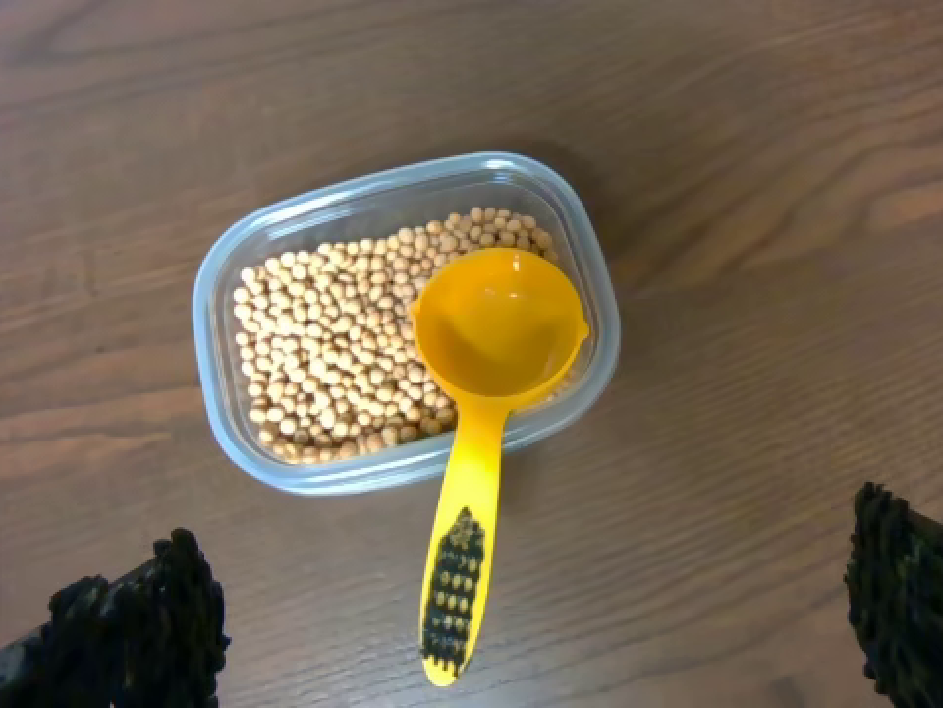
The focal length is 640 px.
left/right shift for the yellow scoop at x=484, y=425 - 1.0 centimeters left.
the beans at x=340, y=345 sideways distance from gripper - 7.3 centimeters left.
jaw tips to the beans at x=340, y=345 forward along the gripper's axis - 17.5 centimeters.
lens-to-yellow scoop at x=484, y=425 distance - 23.1 centimeters.
